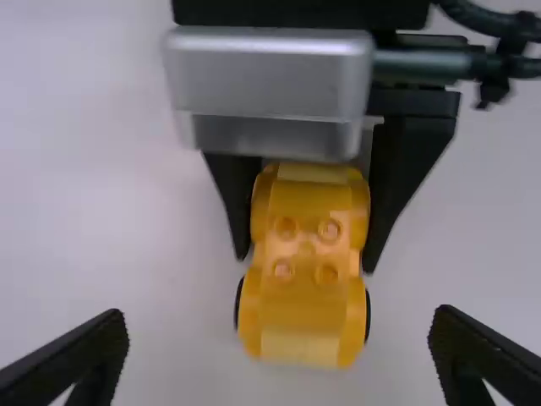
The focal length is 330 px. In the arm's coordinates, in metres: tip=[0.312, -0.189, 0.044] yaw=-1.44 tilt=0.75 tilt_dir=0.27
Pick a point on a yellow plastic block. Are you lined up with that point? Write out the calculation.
Yellow plastic block: at (303, 295)
Spot straight below the gripper: (291, 319)
Error right in the picture ≈ 0.005 m
Error up in the picture ≈ 0.009 m
Picture right, in the arm's axes = (cos(yaw), sin(yaw)) = (cos(-1.44), sin(-1.44)) = (0.130, -0.991)
Picture up, in the arm's axes = (-sin(yaw), cos(yaw)) = (0.991, 0.130)
Move = error right * picture right + error up * picture up = 0.005 * (0.130, -0.991) + 0.009 * (0.991, 0.130) = (0.010, -0.004) m
New position = tip + move = (0.312, -0.189) + (0.010, -0.004) = (0.322, -0.193) m
Distance to move = sqrt(0.010^2 + (-0.004)^2) = 0.011 m
Lined up (within 0.02 m)? 0.011 < 0.02, so yes
